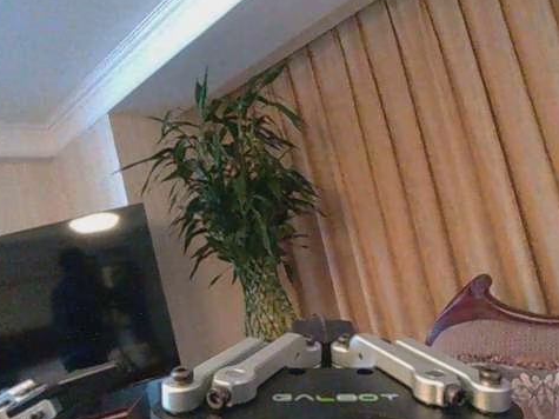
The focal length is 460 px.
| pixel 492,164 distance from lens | 208.4 centimetres |
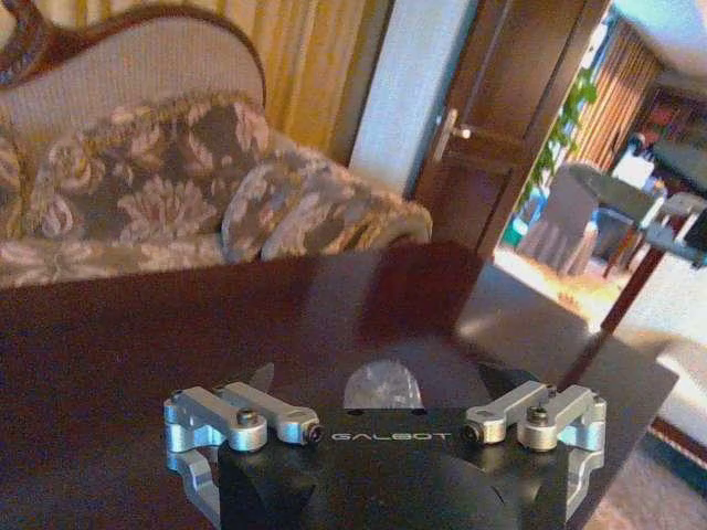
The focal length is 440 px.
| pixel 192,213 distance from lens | 140.7 centimetres |
